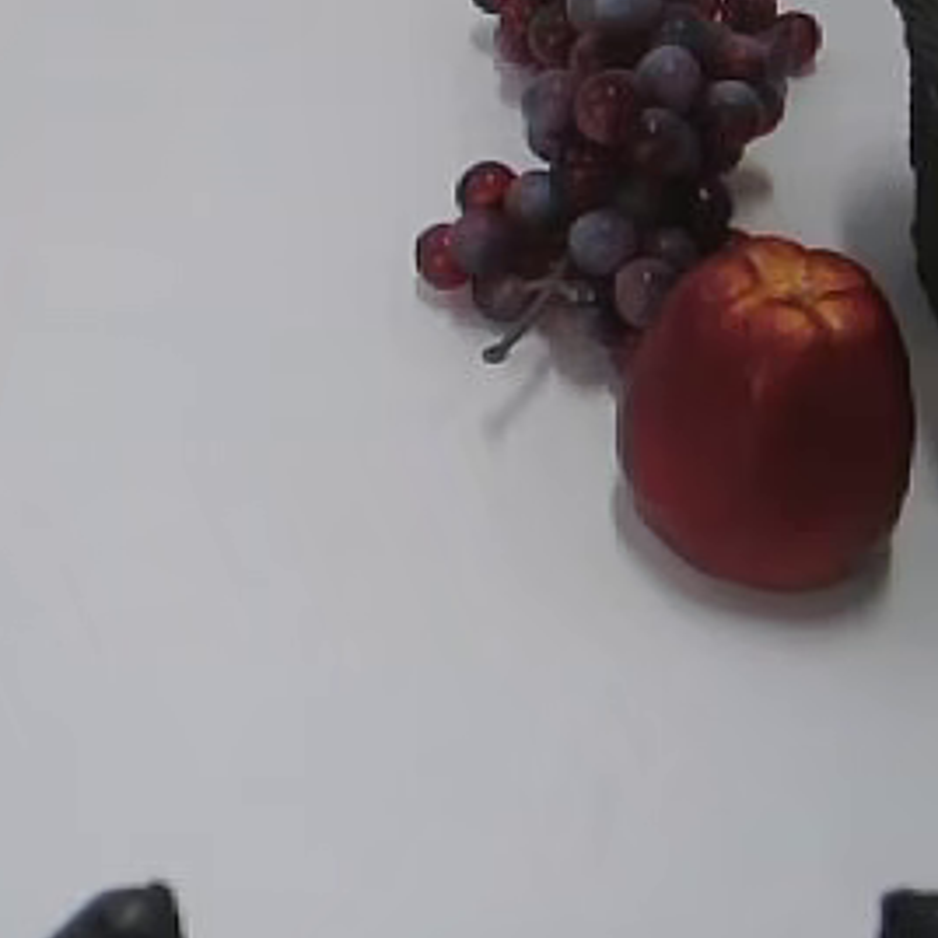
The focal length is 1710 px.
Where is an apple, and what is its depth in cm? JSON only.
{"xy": [771, 407], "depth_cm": 40.2}
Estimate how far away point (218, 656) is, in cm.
41.0
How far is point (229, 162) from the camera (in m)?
0.527
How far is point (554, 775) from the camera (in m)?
0.402
